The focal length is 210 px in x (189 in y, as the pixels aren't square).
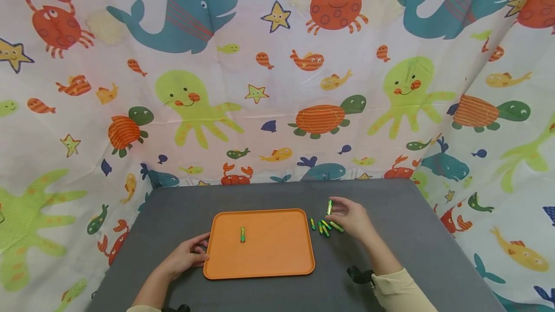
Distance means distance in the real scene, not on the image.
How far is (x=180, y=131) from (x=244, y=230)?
403 mm

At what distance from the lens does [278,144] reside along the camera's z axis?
2.323 feet

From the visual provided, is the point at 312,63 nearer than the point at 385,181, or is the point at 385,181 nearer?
the point at 312,63

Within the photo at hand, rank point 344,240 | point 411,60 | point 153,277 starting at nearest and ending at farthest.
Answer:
point 153,277 → point 411,60 → point 344,240

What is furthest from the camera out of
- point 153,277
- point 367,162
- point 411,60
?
point 367,162

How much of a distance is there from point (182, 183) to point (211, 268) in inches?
15.55

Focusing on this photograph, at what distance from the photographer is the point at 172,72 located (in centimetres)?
54.5

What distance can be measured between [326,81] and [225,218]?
1.846 ft

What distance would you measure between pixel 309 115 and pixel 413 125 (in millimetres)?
339

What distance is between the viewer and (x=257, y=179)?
82.6 centimetres

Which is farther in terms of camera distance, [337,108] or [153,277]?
[337,108]

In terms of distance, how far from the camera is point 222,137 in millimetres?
691

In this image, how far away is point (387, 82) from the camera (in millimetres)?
569

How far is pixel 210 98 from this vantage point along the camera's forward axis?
596 millimetres

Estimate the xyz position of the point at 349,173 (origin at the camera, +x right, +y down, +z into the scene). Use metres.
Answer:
(0.281, 0.074, 0.807)

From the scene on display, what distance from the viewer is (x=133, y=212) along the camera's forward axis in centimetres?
70.8

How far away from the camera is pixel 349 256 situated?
0.58m

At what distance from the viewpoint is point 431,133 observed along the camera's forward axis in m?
0.70

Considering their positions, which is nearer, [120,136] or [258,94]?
[258,94]

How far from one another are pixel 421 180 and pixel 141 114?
1.22 metres

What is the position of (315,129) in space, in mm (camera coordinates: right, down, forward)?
(124, -95, 671)

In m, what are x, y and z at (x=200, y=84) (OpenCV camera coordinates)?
(-0.204, -0.215, 0.568)

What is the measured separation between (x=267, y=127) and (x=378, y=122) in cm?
34.8
